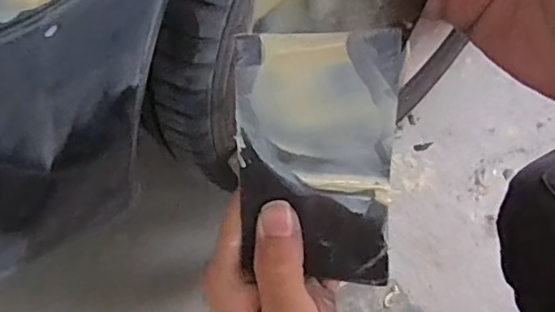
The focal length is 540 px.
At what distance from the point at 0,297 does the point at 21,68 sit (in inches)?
24.59

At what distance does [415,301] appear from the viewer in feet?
2.649

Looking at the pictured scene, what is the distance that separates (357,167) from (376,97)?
0.034 m

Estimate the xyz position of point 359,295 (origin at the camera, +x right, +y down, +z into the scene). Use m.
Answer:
(0.123, 0.210, 0.822)

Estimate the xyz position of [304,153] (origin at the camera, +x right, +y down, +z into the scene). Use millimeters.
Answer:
(13, -1, 250)

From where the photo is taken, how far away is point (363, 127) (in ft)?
0.831

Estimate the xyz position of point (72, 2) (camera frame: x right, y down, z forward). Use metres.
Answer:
(-0.114, -0.086, 0.303)

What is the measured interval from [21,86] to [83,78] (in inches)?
1.42

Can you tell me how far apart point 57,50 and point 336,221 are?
18.9 centimetres

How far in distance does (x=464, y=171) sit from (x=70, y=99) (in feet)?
2.319

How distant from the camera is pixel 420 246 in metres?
0.840

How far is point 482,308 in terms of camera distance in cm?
80.6

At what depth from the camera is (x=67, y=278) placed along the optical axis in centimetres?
81.5

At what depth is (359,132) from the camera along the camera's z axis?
253 millimetres

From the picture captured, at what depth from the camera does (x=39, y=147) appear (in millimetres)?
362

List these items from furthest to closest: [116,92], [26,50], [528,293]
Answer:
[528,293] → [116,92] → [26,50]

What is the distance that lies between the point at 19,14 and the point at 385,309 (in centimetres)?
67.2

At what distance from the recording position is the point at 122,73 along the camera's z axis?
0.360m

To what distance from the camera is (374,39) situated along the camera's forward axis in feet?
0.794

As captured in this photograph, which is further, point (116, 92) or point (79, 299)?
point (79, 299)

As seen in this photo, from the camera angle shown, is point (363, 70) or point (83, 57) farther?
point (83, 57)

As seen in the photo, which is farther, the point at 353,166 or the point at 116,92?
the point at 116,92

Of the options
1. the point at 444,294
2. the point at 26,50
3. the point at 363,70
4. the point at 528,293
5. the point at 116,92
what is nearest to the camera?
the point at 363,70
